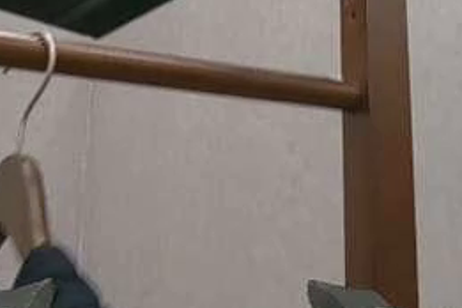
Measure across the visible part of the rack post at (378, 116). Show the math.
Physical size ≈ 4.7 cm
Edge pixels: (345, 118), (412, 115)
Size in the image = √((412 - 345)² + (118 - 115)²) = 67 px
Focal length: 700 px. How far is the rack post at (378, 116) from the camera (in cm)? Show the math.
Depth = focal length · physical size / size in the image = 700 · 4.7 / 67 = 49.1 cm
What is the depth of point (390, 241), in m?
0.476
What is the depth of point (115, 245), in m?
2.235
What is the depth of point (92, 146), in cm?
247.9
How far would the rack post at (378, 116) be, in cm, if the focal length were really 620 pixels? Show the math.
Depth = focal length · physical size / size in the image = 620 · 4.7 / 67 = 43.5 cm
